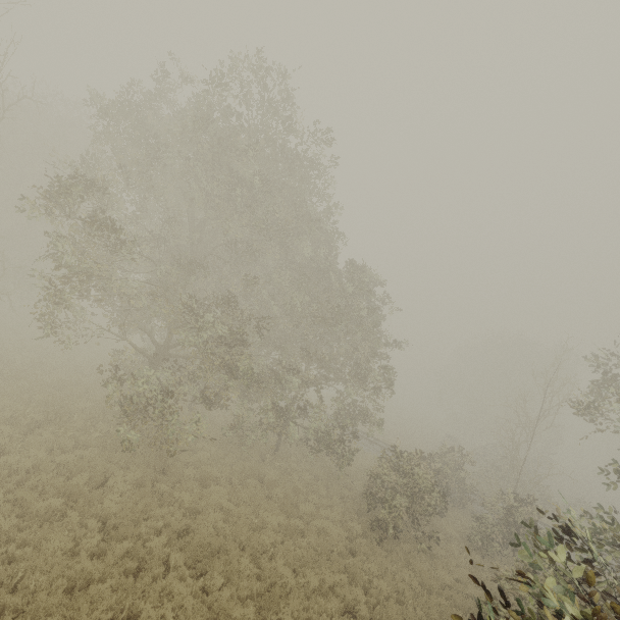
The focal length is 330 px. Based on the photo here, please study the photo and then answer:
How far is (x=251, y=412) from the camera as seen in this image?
15926 millimetres

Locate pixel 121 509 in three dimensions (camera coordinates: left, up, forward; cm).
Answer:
(565, -596, 968)

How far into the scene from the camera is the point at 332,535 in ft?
39.2

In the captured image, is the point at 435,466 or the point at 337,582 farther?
the point at 435,466

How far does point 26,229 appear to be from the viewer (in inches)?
909

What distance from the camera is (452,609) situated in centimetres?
1085

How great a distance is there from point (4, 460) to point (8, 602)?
15.2 ft

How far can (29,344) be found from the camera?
63.7 ft

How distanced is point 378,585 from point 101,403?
13905 mm

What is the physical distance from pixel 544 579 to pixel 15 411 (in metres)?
17.3

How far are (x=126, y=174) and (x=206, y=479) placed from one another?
11.7 m

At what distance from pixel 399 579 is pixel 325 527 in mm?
2891

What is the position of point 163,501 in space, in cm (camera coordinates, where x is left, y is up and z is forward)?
(490, -638, 1082)

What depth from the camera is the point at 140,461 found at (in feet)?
39.8

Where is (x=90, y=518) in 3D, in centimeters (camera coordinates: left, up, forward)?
(593, -561, 870)

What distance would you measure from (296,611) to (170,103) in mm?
20247

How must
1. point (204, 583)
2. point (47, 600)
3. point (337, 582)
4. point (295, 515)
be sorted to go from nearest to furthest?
point (47, 600)
point (204, 583)
point (337, 582)
point (295, 515)

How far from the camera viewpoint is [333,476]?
16684mm

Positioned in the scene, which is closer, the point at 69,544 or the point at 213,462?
the point at 69,544

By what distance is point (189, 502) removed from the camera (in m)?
10.7

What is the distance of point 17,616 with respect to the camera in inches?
243

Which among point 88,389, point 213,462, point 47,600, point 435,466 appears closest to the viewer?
point 47,600

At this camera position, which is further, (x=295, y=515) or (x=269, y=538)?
(x=295, y=515)
